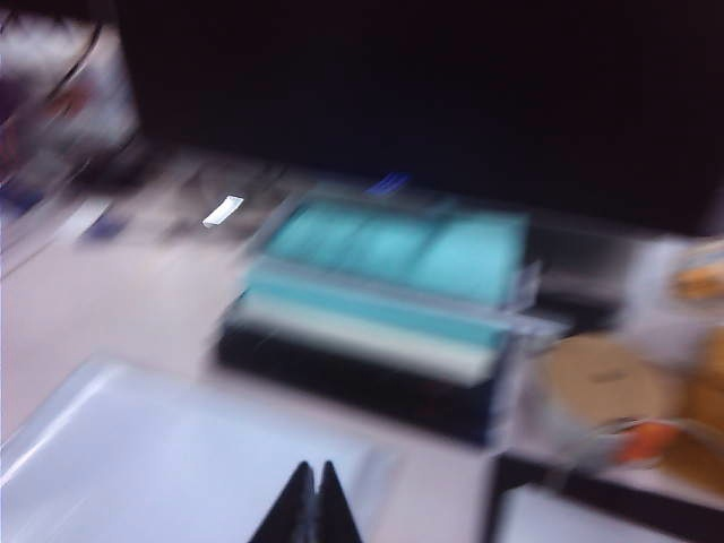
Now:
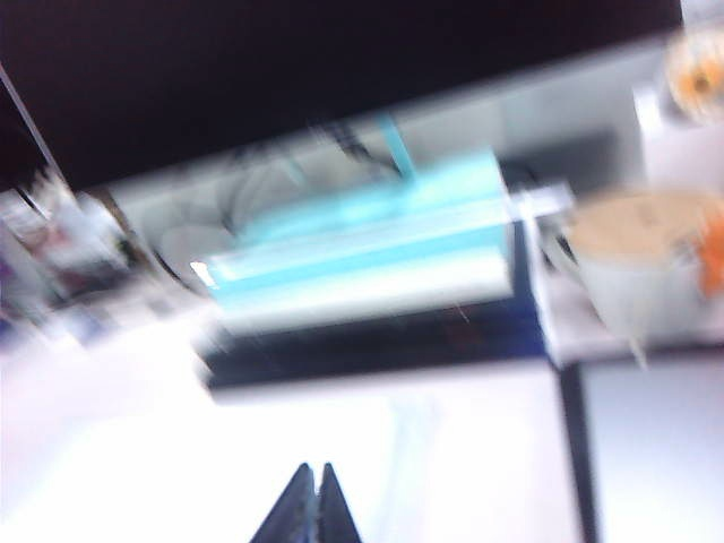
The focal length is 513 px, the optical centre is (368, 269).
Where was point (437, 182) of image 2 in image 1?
[468, 245]
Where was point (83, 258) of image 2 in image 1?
[107, 138]
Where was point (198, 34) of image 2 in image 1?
[313, 71]
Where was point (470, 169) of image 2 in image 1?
[500, 241]
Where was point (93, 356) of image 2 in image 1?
[110, 263]
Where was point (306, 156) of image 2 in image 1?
hidden
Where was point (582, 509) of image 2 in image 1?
out of view
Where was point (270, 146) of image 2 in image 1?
[341, 181]
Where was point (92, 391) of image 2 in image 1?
[109, 307]
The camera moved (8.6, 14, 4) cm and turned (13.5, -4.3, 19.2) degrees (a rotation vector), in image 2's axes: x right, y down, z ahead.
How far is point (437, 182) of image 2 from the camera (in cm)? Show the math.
In image 1: (468, 245)
Lens distortion: small
With the camera's turn undone = (468, 245) rotated by (-13.5, 4.3, -19.2) degrees = (516, 326)
Disparity in y = 326 - 182 = 144 px
Pixels from centre = 326 - 269 = 57 px
Depth = (focal length * move down - pixels from centre * move ahead) / disparity = (513 * 14 - 57 * 4) / 144 = (7182 - 228) / 144 = 6954 / 144 = 48.3 cm
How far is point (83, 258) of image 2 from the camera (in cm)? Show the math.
In image 1: (107, 138)
Lens distortion: small
With the camera's turn undone = (107, 138) rotated by (-13.5, 4.3, -19.2) degrees = (149, 343)
Disparity in y = 343 - 258 = 85 px
Pixels from centre = 343 - 269 = 74 px
Depth = (focal length * move down - pixels from centre * move ahead) / disparity = (513 * 14 - 74 * 4) / 85 = (7182 - 296) / 85 = 6886 / 85 = 81.0 cm
